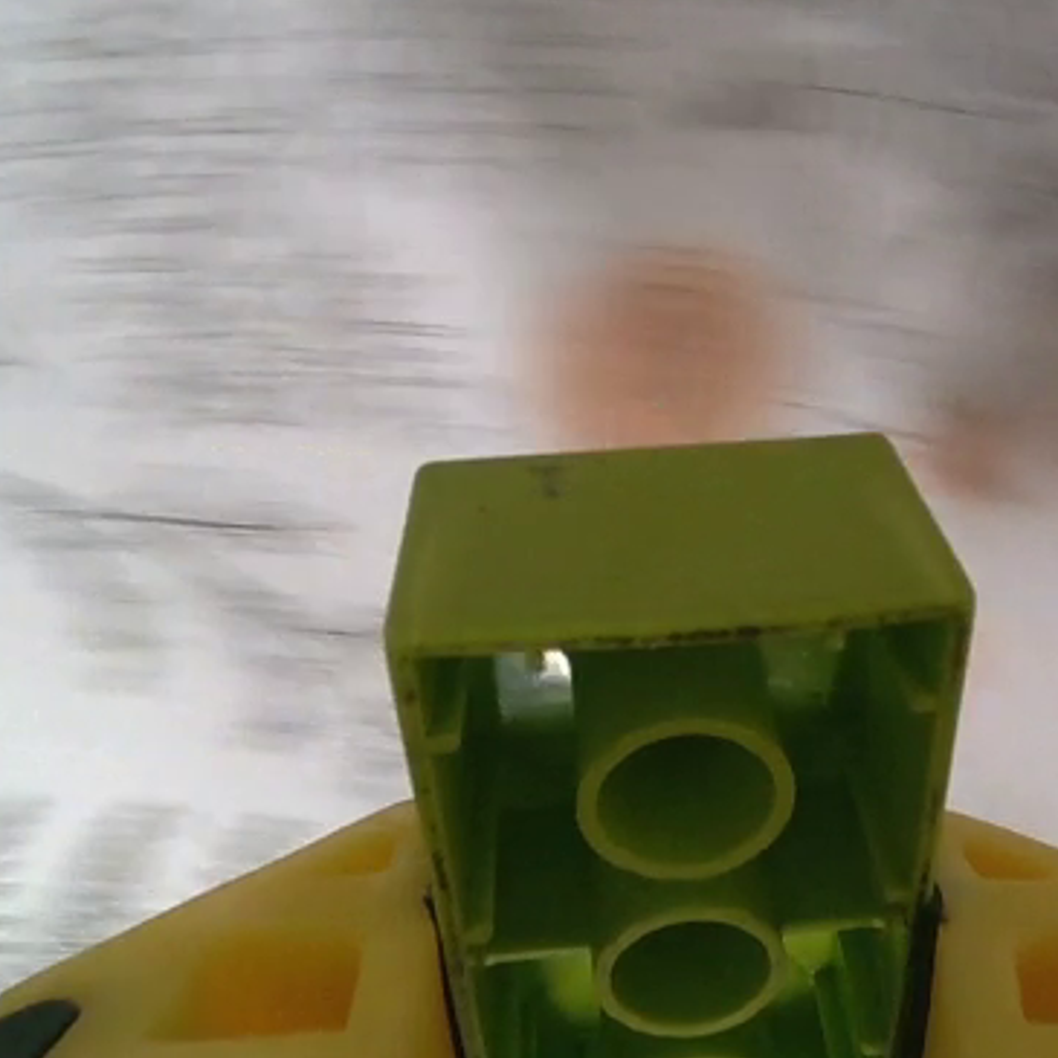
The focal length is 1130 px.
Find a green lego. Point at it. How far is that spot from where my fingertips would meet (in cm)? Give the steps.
Where the fingertips would meet: pixel (683, 870), depth ≈ 9.4 cm
Green lego: pixel (584, 621), depth ≈ 6.5 cm
Forward = object depth − fingertip depth = 6.5 − 9.4 = -2.9 cm
Right of the fingertips ≈ -0.6 cm
Down from the fingertips ≈ -2.5 cm
Total distance = √(forward² + right² + down²) = √((-2.9)² + (-0.6)² + (-2.5)²) = 3.9 cm
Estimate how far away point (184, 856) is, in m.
0.173
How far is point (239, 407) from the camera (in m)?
0.154
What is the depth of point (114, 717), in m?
0.162
